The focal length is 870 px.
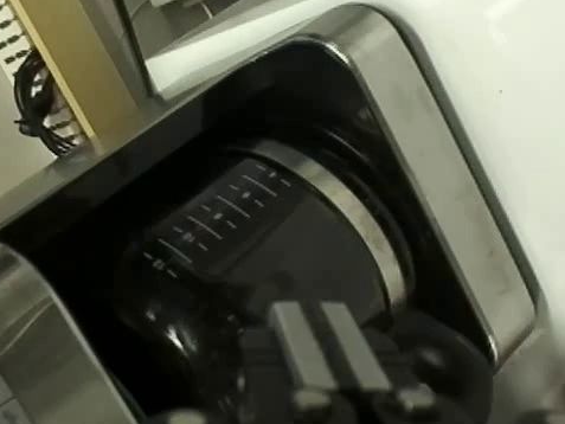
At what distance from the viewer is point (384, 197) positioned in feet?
1.37

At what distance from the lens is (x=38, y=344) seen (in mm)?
301

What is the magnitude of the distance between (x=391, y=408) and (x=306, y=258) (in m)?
0.26

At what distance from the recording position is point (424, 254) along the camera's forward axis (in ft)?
1.38

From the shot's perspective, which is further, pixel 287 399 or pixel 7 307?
pixel 7 307

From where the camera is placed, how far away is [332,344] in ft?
0.52

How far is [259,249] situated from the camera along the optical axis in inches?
15.18

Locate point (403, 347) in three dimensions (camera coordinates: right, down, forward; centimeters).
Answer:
(5.5, 6.3, 41.0)

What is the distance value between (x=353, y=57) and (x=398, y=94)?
1.04 inches

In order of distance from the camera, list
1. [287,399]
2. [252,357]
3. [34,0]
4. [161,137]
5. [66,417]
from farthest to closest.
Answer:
[34,0] > [161,137] > [66,417] > [252,357] > [287,399]

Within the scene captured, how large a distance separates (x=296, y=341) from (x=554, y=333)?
0.36 meters

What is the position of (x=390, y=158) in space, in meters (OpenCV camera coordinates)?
(0.048, -0.024, 0.411)

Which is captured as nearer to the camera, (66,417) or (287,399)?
(287,399)

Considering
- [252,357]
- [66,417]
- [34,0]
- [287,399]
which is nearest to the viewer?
[287,399]

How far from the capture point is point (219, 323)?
1.222 feet

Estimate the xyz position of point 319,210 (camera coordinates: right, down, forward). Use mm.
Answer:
(16, 0, 400)

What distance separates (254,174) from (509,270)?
0.434ft

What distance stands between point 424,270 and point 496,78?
3.84 inches

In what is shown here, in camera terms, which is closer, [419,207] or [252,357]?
[252,357]

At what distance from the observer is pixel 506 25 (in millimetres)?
427

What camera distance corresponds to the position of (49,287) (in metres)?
0.31

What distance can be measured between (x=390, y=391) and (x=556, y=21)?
31.6cm

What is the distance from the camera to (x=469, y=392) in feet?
1.30
